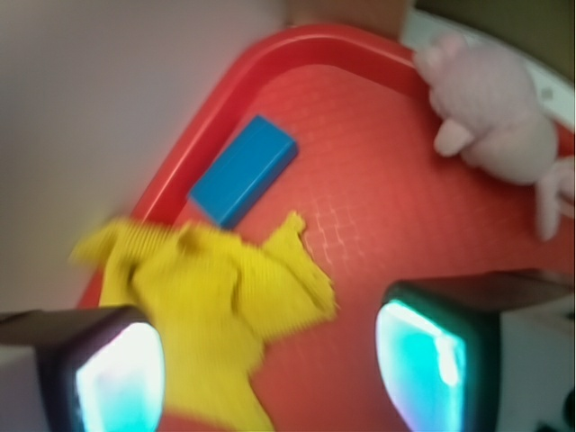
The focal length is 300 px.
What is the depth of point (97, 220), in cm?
16.2
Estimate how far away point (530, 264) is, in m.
0.134
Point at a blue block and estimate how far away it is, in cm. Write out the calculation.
Location: (246, 170)
Edges: (207, 214), (280, 129)
Size in the image = sqrt((280 - 207)^2 + (214 - 129)^2) = 112 px
Physical size: about 6.3 cm
Distance = focal length * physical size / size in the image = 300 * 6.3 / 112 = 16.9 cm
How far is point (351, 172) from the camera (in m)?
0.162
